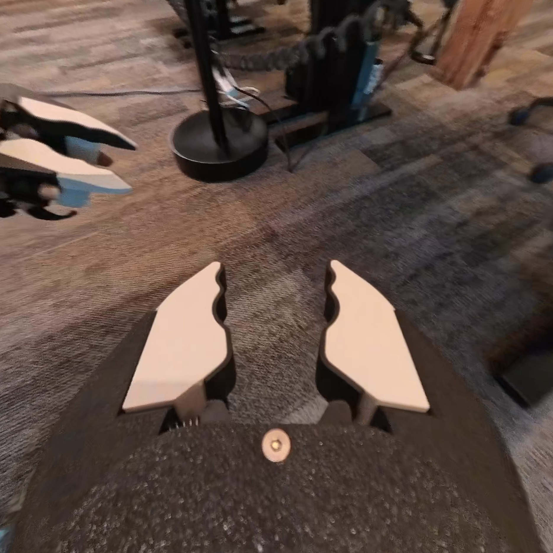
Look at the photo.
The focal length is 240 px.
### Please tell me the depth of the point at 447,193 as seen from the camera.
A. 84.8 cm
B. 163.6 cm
A

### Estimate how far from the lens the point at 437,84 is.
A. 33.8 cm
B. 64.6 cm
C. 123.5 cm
C

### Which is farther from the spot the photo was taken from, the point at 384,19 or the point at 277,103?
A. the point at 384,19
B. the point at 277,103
B

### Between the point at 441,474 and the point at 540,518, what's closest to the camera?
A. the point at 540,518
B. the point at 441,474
B

